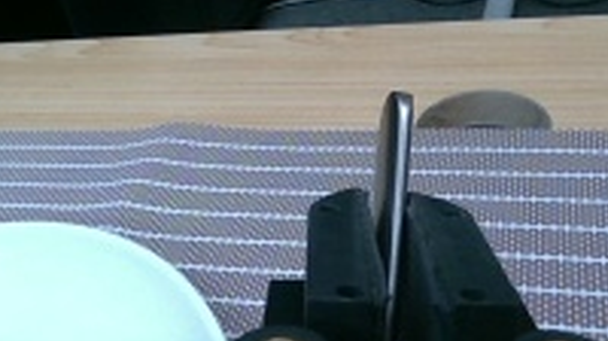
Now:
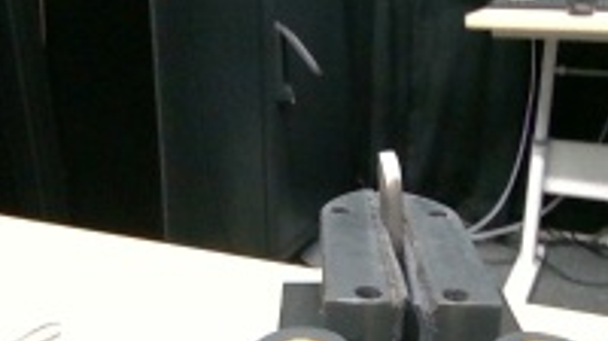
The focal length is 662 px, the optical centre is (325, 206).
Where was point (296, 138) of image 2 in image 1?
out of view
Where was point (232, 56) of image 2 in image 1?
out of view
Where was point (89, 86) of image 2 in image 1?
out of view
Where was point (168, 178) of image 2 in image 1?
out of view
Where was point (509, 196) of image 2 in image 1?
out of view
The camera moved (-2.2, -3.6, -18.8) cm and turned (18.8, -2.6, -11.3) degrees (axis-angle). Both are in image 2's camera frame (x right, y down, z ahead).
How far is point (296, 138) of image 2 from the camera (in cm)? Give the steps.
Match in image 1: out of view, so can't triangulate
Estimated depth: about 177.9 cm
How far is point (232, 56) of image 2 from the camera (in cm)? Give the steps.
Match in image 1: out of view, so can't triangulate
Estimated depth: about 158.5 cm
